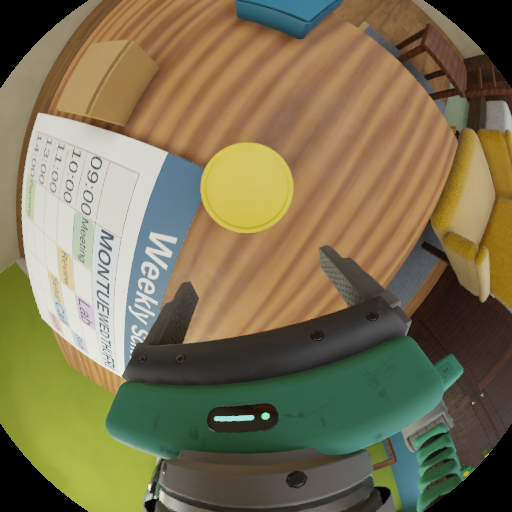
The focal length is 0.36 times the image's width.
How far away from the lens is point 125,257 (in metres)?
0.303

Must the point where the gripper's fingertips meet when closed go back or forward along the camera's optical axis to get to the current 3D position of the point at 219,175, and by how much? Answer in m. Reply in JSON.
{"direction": "forward", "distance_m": 0.035}

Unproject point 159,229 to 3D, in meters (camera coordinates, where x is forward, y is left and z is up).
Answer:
(0.285, 0.166, 0.046)

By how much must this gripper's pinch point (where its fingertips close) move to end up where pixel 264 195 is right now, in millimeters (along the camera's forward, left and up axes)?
(46, -10, 83)

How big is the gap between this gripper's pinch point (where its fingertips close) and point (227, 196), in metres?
0.099

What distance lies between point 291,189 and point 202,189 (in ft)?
0.325

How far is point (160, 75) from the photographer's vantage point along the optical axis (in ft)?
0.585

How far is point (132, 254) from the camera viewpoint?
301 mm

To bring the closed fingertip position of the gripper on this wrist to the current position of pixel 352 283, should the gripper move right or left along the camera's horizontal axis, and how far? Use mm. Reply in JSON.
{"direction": "right", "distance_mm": 53}

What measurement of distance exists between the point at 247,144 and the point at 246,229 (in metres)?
0.097

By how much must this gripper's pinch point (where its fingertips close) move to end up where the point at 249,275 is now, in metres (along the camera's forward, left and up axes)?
(0.188, 0.011, -0.020)

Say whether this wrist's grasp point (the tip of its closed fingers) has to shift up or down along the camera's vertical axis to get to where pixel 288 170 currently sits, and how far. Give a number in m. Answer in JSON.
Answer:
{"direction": "up", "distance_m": 0.109}

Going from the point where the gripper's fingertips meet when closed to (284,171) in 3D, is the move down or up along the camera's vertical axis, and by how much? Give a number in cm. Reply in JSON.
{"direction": "up", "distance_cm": 10.9}

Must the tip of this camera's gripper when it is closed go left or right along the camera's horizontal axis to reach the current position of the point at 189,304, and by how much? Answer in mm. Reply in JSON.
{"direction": "left", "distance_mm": 52}

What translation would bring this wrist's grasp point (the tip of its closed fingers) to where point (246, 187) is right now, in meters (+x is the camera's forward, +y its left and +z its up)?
(0.041, 0.010, 0.091)

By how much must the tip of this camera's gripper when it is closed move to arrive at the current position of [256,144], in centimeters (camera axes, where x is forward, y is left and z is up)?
(2.1, -0.1, 13.5)

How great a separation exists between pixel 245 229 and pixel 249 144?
97 mm

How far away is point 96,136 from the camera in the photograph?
20.1 centimetres

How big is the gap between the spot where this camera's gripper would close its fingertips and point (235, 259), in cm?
17.7

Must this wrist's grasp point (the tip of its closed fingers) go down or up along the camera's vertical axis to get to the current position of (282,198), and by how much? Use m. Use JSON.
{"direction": "up", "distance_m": 0.081}
